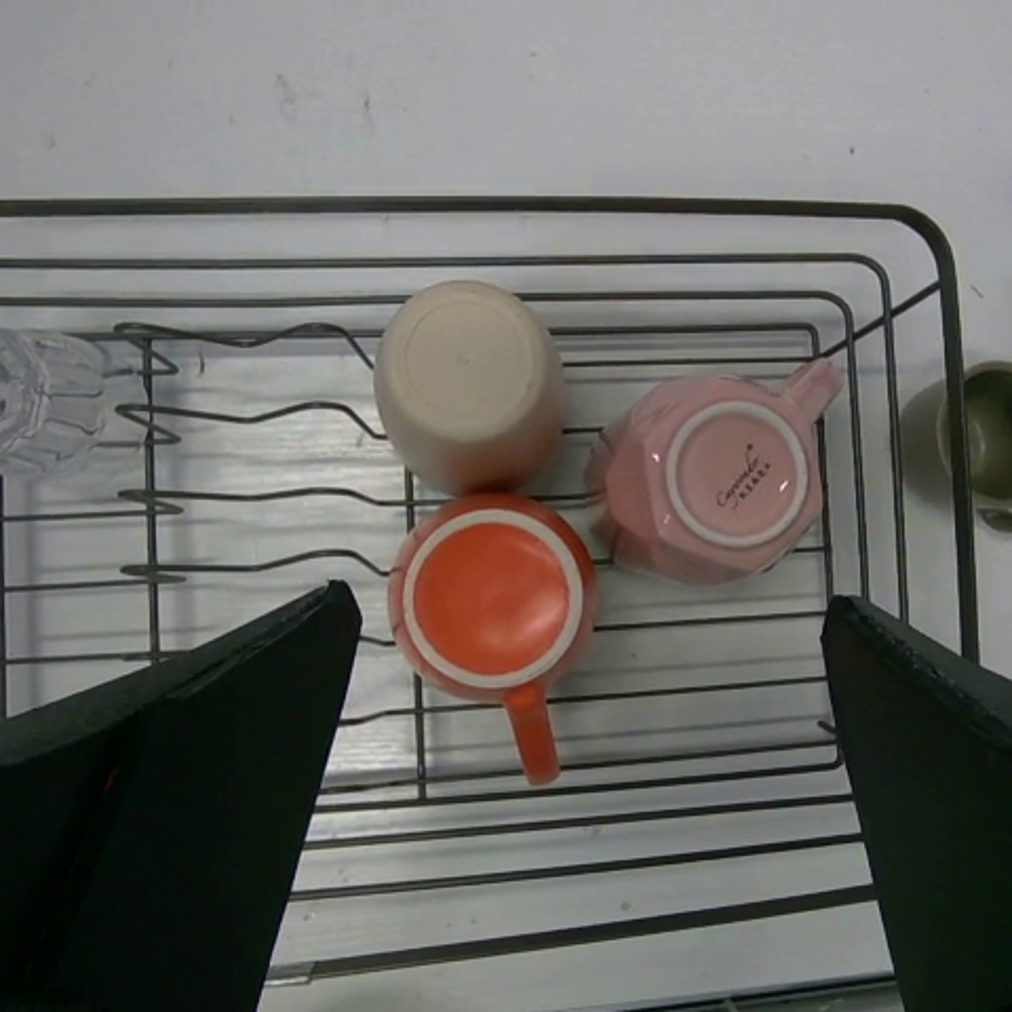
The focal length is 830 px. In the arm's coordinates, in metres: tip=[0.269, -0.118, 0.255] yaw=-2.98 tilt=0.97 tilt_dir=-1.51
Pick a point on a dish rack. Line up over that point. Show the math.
Dish rack: pixel (477, 205)
Spot straight below the gripper: (547, 596)
Error right in the picture ≈ -0.027 m
Error up in the picture ≈ 0.138 m
Picture right, in the arm's axes = (cos(yaw), sin(yaw)) = (cos(-2.98), sin(-2.98)) = (-0.987, -0.161)
Picture up, in the arm's axes = (-sin(yaw), cos(yaw)) = (0.161, -0.987)
Move = error right · picture right + error up · picture up = -0.027 · (-0.987, -0.161) + 0.138 · (0.161, -0.987) = (0.049, -0.132) m
New position = tip + move = (0.269, -0.118) + (0.049, -0.132) = (0.318, -0.250) m
Length of the move = √(0.049² + (-0.132)²) = 0.141 m
Lined up already (within 0.02 m)? 0.141 ≥ 0.02, so no
